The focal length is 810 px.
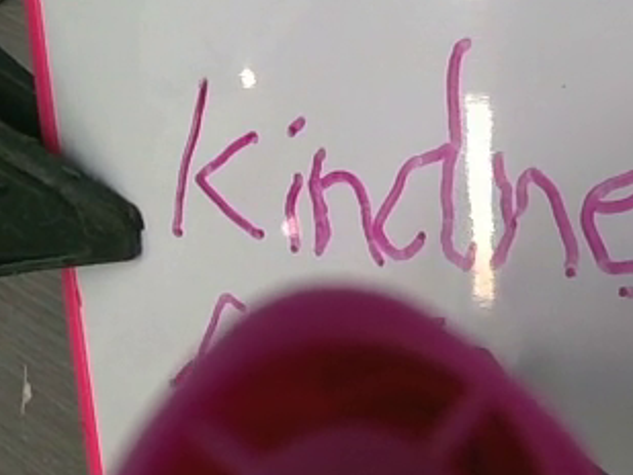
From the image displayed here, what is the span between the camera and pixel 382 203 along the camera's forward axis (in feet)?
0.572

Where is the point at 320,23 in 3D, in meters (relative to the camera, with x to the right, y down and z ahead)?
(0.001, -0.045, 0.174)

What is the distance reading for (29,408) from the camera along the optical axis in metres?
0.389

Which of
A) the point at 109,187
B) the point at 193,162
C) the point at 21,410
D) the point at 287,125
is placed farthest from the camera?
the point at 21,410

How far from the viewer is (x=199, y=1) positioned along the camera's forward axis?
0.193m

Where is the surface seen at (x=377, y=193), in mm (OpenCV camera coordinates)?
(14, -9, 175)

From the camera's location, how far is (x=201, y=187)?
0.206 m

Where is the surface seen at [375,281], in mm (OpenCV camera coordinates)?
(14, 10, 180)

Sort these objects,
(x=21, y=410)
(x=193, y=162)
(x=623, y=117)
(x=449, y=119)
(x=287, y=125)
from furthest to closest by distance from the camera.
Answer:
(x=21, y=410)
(x=193, y=162)
(x=287, y=125)
(x=449, y=119)
(x=623, y=117)

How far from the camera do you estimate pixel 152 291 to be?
0.225 metres

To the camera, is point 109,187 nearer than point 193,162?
No

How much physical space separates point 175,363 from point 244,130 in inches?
2.84

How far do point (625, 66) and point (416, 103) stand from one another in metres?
0.044

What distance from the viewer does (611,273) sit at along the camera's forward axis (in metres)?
0.146

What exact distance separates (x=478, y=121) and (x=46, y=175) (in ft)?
0.382

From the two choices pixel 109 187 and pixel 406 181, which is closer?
pixel 406 181

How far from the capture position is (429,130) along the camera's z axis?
0.537 ft

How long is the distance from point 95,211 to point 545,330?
12.2 cm

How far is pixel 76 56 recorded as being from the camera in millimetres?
222

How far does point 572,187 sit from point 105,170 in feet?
0.428

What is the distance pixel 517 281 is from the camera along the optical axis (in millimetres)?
159
